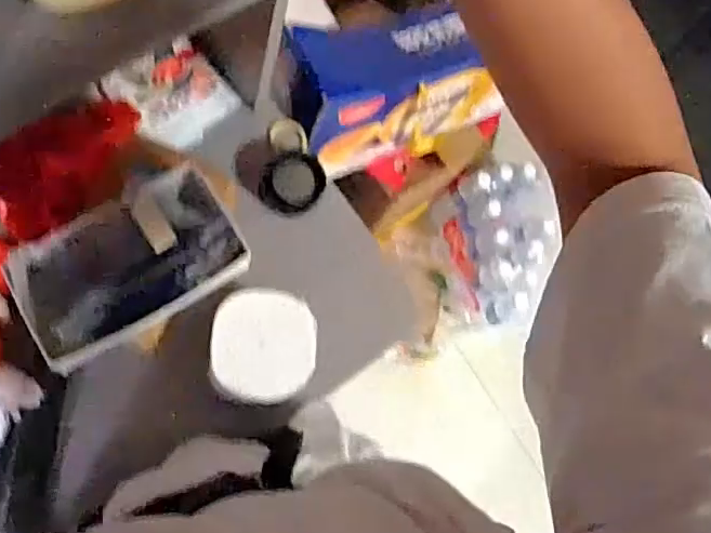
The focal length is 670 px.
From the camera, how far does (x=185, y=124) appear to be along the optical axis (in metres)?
0.67

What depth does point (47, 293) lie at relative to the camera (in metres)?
0.48

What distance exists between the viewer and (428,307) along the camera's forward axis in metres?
1.46

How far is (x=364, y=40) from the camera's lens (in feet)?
2.60

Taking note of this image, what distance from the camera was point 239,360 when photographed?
0.53 m

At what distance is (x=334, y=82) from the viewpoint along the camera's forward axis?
0.78 m

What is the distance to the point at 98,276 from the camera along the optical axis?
1.620ft

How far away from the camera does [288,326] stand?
538 millimetres
